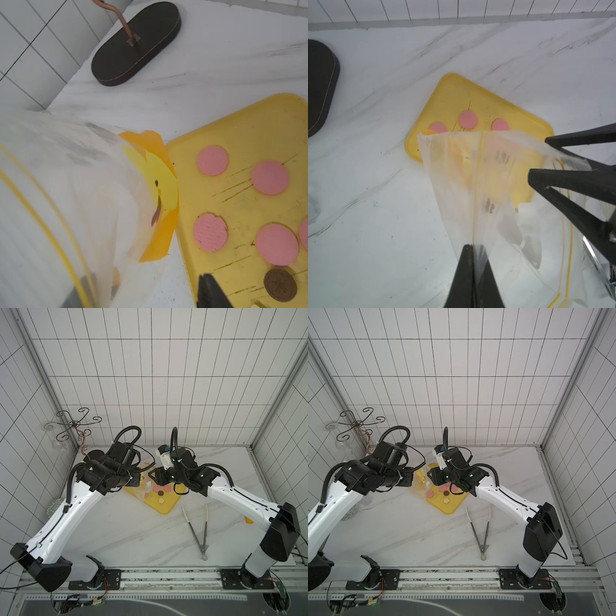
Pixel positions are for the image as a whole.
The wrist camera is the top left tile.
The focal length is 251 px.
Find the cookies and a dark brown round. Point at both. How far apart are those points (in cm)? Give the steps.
Cookies: pixel (277, 243), depth ≈ 29.0 cm
Dark brown round: pixel (280, 285), depth ≈ 27.2 cm
Difference in the image plane ≈ 3.6 cm
Depth difference = 29.0 - 27.2 = 1.8 cm
Distance = √(difference in the image plane² + depth difference²) = √(3.6² + 1.8²) = 4.0 cm
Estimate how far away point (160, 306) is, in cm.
31.6
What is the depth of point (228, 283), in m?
0.294
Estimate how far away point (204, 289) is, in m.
0.091
